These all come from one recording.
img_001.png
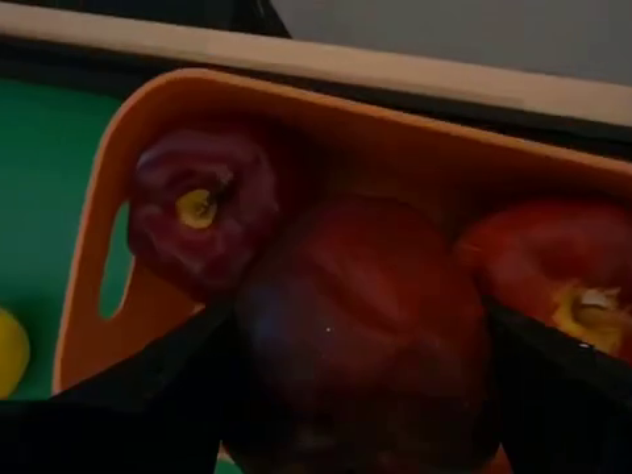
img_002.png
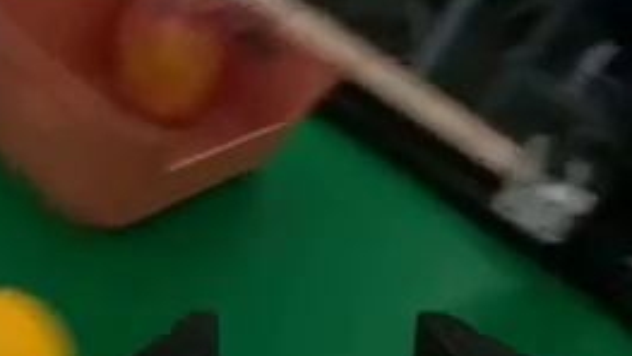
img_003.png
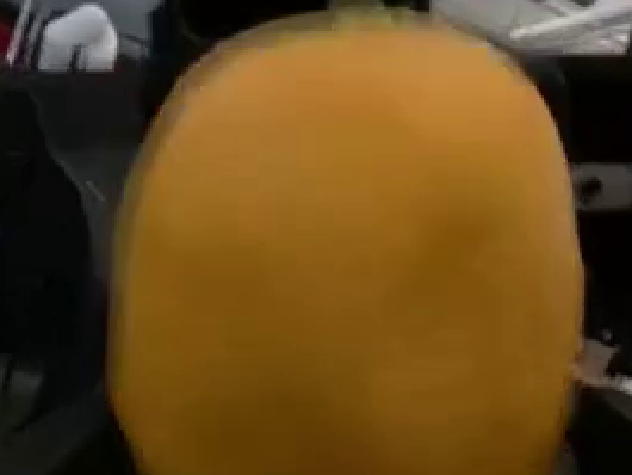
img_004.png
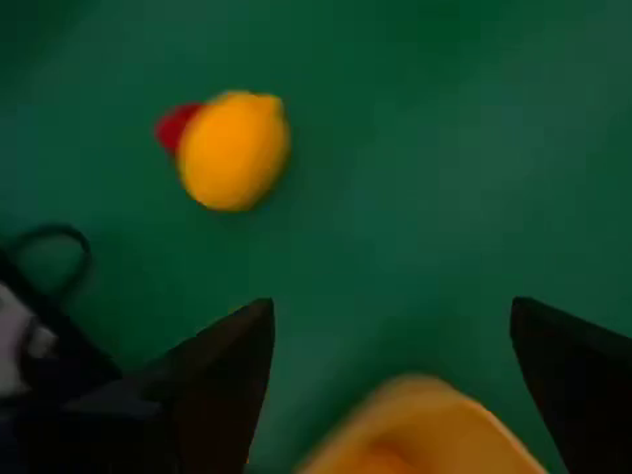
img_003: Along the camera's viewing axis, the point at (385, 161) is 8 cm out.
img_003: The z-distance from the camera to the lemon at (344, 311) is 8 cm.
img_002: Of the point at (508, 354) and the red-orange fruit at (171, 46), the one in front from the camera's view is the point at (508, 354).
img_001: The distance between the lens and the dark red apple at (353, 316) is 8 cm.
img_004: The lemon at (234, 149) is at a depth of 23 cm.
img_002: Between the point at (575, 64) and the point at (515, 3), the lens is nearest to the point at (575, 64).
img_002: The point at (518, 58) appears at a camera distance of 252 cm.
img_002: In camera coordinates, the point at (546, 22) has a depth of 244 cm.
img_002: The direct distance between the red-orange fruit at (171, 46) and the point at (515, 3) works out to 287 cm.
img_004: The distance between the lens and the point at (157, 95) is 28 cm.
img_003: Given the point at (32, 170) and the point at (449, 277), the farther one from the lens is the point at (32, 170).
